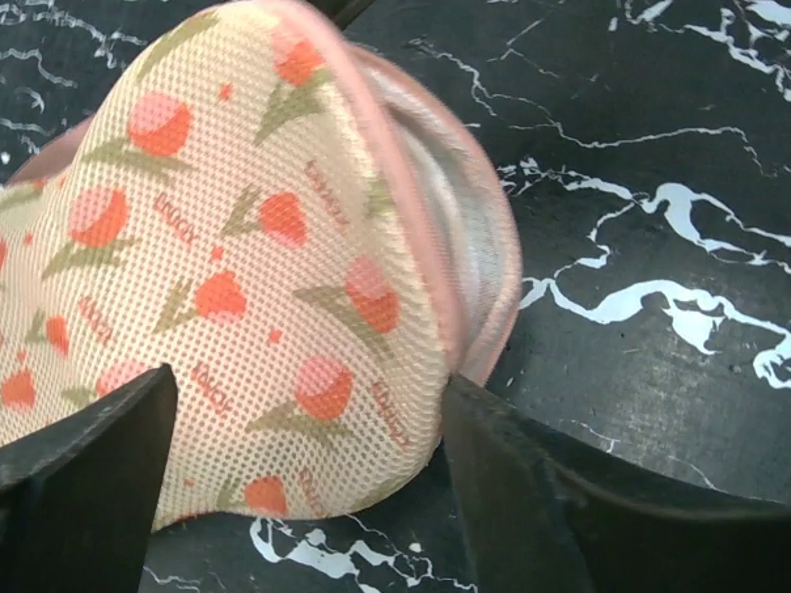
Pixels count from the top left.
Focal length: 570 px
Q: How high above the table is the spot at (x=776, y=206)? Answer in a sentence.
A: Its height is 0mm.
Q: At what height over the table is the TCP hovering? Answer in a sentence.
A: The tips are 106mm up.
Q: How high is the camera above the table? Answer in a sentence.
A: It's 249mm up.
